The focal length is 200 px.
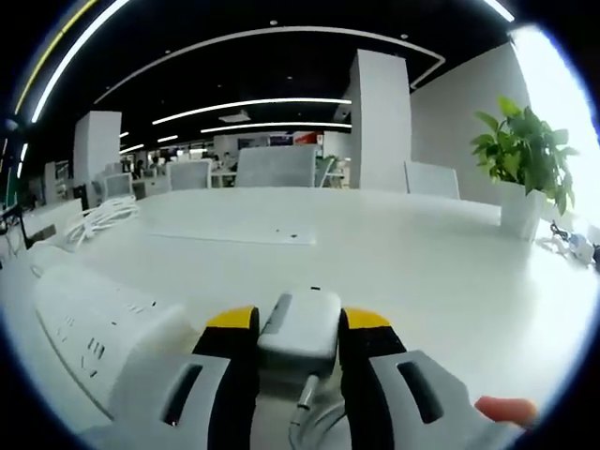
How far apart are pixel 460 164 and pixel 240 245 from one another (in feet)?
7.585

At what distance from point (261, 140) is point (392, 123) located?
300.3 cm

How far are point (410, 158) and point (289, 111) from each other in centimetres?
292.2

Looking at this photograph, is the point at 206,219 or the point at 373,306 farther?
the point at 206,219

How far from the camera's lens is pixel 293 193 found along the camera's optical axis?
0.683 metres

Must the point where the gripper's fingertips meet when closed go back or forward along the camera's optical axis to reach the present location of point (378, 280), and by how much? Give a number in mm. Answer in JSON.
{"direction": "forward", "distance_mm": 46}

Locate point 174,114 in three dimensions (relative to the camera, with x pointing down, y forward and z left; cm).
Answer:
(-255.7, 342.5, 286.9)

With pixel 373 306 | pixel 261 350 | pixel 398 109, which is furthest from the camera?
pixel 398 109

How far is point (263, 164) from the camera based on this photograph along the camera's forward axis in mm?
1032

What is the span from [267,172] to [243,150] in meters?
0.210

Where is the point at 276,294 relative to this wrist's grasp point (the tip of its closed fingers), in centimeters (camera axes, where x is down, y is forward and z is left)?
(0.2, 2.8, 3.0)

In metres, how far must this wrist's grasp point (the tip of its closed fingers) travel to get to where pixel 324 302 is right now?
0.029

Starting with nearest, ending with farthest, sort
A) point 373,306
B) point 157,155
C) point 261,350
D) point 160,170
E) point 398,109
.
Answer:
point 261,350 → point 373,306 → point 398,109 → point 160,170 → point 157,155

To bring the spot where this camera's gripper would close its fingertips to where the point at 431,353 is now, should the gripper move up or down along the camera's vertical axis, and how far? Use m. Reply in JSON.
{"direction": "down", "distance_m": 0.028}

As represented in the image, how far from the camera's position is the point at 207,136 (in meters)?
4.107

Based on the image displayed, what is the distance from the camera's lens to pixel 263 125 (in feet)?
13.384

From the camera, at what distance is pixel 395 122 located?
84.14 inches

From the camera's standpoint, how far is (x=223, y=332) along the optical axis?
7.8cm

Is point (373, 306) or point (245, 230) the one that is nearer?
point (373, 306)

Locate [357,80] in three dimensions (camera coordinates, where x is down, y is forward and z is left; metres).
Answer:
(-1.989, 2.107, -0.809)

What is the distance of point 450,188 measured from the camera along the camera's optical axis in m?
0.923

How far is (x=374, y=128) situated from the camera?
2.199 meters

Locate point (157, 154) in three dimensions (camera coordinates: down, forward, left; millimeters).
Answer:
(-1886, 4060, 3766)

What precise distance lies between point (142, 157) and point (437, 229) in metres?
6.048

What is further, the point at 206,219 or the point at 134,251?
the point at 206,219

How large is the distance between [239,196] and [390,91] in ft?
8.580

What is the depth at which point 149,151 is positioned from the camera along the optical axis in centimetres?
397.8
